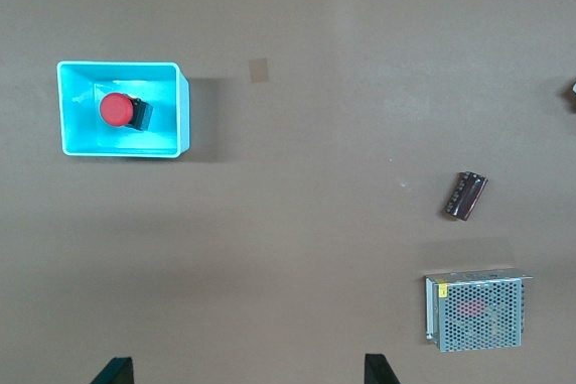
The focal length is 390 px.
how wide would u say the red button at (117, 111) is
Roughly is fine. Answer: 4 centimetres
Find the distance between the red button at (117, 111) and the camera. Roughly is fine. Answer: 45 centimetres
